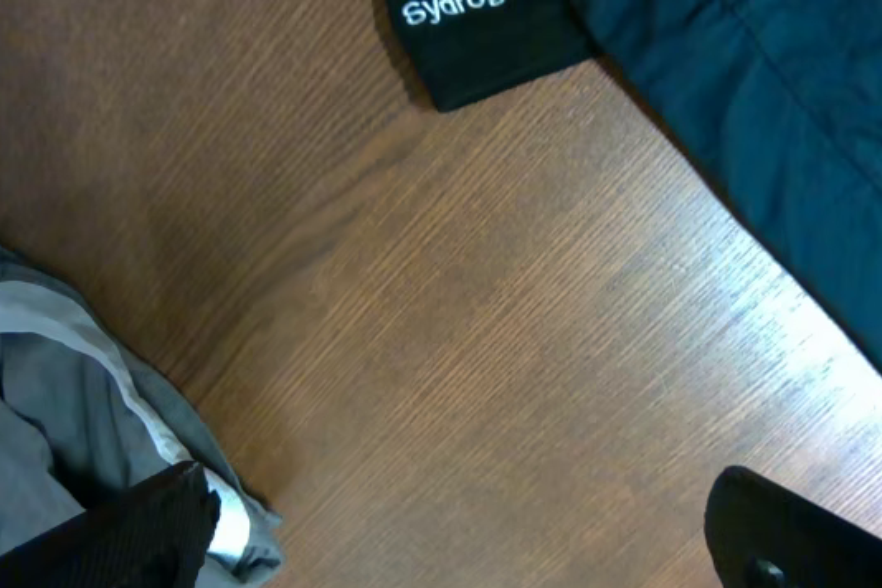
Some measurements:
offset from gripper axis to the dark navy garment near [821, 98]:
right: 144 mm; up: 55 mm
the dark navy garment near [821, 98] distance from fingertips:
219 mm
